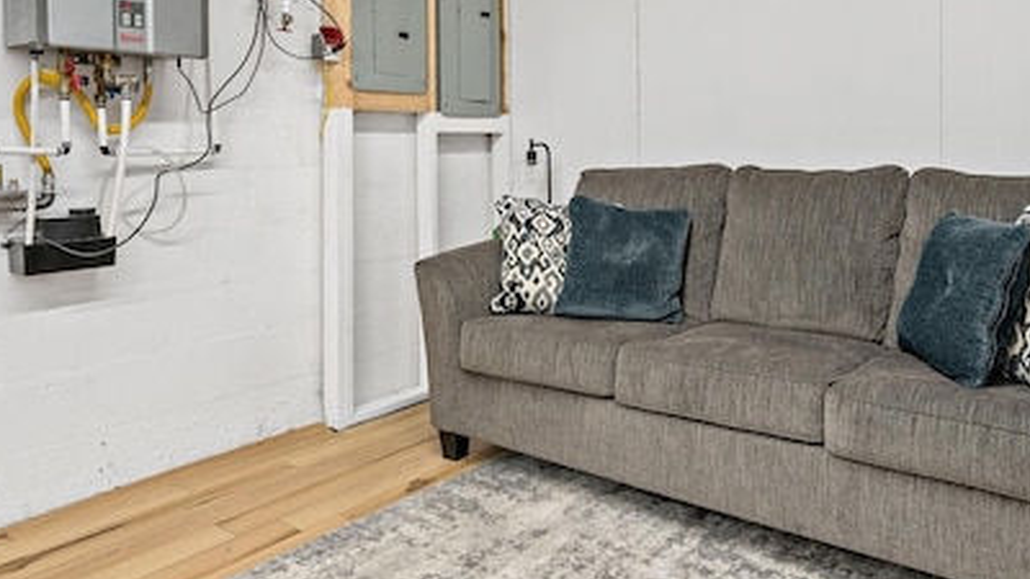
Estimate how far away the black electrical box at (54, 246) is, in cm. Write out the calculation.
Opposite edges: (8, 251), (115, 237)
True size ≈ 32.0 cm
Size in pixels = sqrt((115 - 8)^2 + (251 - 237)^2) = 108 px
Focal length ≈ 830 px
Depth = focal length * true size / size in pixels = 830 * 32.0 / 108 = 245.9 cm
